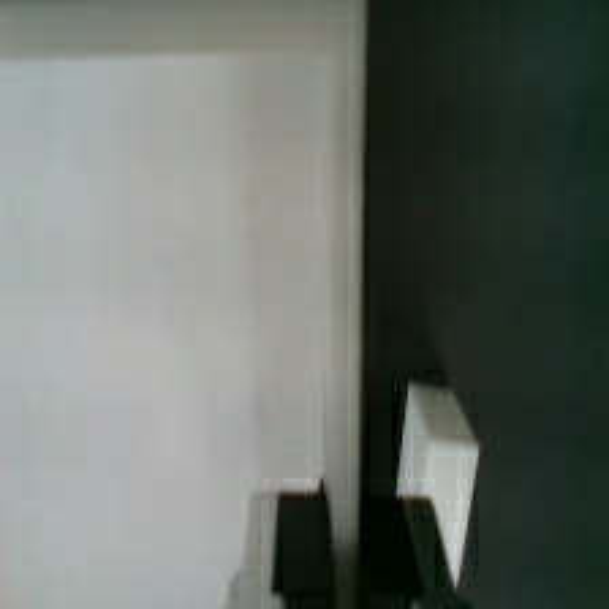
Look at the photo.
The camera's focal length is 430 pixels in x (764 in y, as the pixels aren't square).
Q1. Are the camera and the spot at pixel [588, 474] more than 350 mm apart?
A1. nope

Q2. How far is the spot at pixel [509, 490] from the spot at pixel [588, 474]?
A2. About 40 mm.

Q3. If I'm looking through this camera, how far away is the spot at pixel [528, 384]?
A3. The depth is 205 mm.

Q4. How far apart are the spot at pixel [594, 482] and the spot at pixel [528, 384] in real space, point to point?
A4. Estimated: 50 mm.

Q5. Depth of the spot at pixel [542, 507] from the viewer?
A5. 218 mm from the camera.

